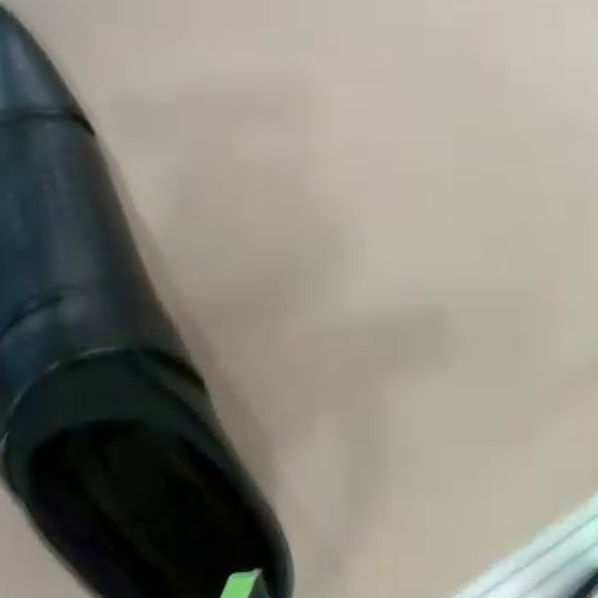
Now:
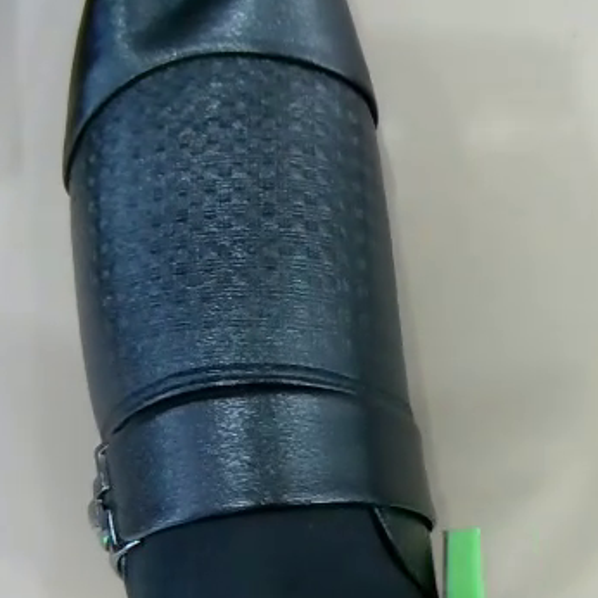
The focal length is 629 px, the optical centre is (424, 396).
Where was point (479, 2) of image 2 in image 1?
[143, 37]
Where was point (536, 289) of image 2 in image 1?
[244, 216]
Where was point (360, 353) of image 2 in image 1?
[106, 272]
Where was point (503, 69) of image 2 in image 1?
[171, 76]
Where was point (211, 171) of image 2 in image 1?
out of view
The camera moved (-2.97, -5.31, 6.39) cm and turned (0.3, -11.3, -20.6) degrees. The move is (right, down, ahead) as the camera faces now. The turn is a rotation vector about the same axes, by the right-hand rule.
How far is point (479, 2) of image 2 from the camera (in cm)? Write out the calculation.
In image 1: (143, 37)
Lens distortion: too large to triangulate
Estimated depth ~ 15.6 cm
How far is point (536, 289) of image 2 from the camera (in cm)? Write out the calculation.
In image 1: (244, 216)
Lens distortion: too large to triangulate
Estimated depth ~ 19.0 cm
